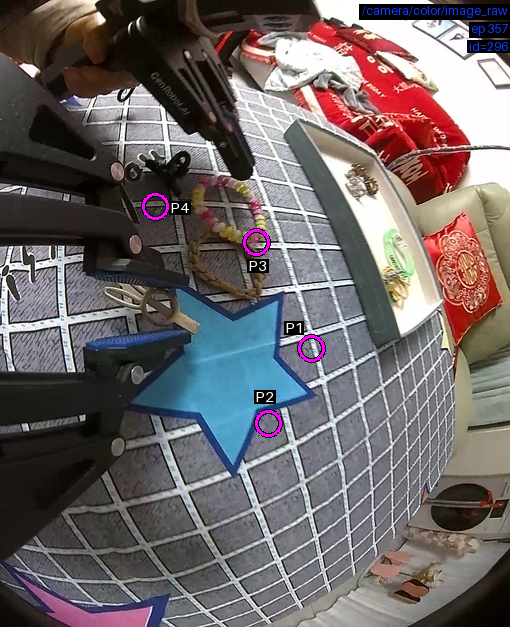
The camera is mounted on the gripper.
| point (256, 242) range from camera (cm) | 18.9 |
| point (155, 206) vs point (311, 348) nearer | point (155, 206) |
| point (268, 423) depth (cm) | 15.4 |
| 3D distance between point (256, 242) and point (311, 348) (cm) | 9.6 |
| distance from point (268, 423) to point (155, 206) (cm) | 17.6 |
